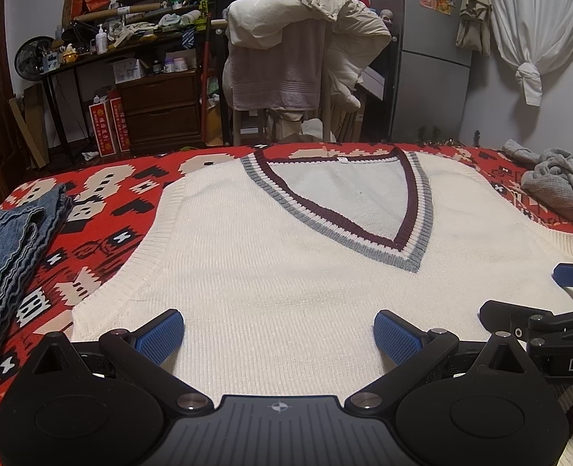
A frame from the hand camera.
Tell which is farther away: pixel <113, 58> or the patterned bedspread seen at <122, 191>.
pixel <113, 58>
Range to pixel <214, 142>? (Unit: mm) Leave out the unit.
1569
pixel <50, 350> vs pixel <503, 91>, which is further away
pixel <503, 91>
Give me the range from the camera to pixel <433, 255>. (Unit: mm) Leave out the unit.
189
How far does pixel <291, 127> lie from the point of view of this shot? (Unit: mm) Leave out the unit.
1543
What depth does the camera see pixel <303, 265> at? (Unit: mm) Leave out the unit.
182
